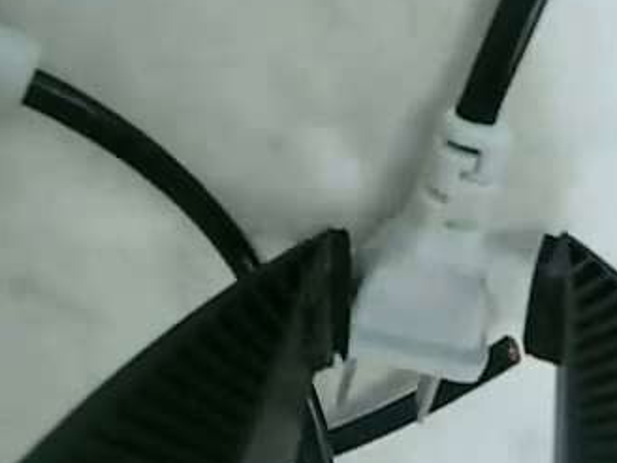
The camera's distance to the two-prong plug at 422,303 comes out to 0.125 m.
The estimated depth of pixel 300,239 from the camera is 0.128 m.
In camera coordinates, pixel 608,262 has a depth of 0.125 m.
In camera coordinates, pixel 145,76 has a depth of 0.116 m.
The depth of pixel 356,183 is 0.122 m.
Pixel 514,268 is at a depth of 0.129 m.
